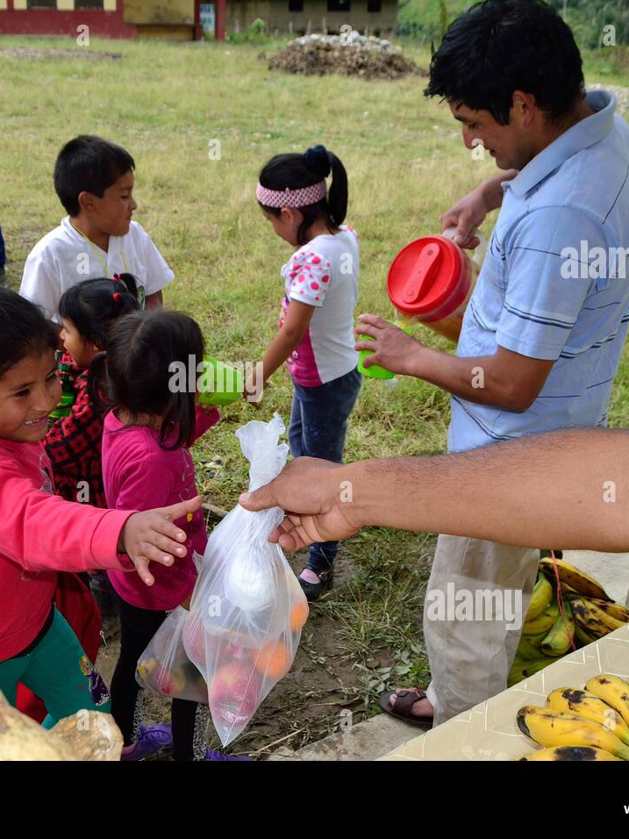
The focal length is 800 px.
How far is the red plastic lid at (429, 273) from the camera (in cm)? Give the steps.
Endpoints: (429, 235), (429, 322)
Physical span ≈ 27.9 cm
Span in pixels = 322 − 235 = 87 px
Distance = focal length × physical span ÷ span in pixels = 800 × 27.9 ÷ 87 = 256.6 cm
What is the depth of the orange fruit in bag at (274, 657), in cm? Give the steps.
Endpoints: (258, 671), (289, 647)
Physical span ≈ 10.5 cm
Span in pixels = √((289 − 258)² + (671 − 647)²) = 39 px
Distance = focal length × physical span ÷ span in pixels = 800 × 10.5 ÷ 39 = 215.4 cm
